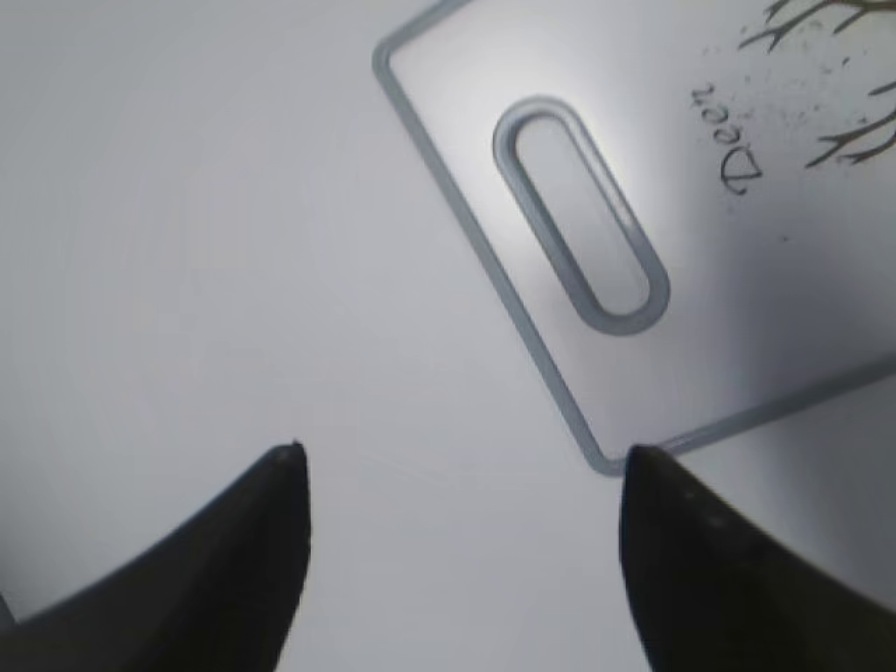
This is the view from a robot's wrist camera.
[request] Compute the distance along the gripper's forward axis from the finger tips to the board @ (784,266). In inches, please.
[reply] 6.4 inches forward.
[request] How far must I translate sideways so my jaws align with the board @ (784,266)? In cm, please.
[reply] Around 12.9 centimetres to the right.
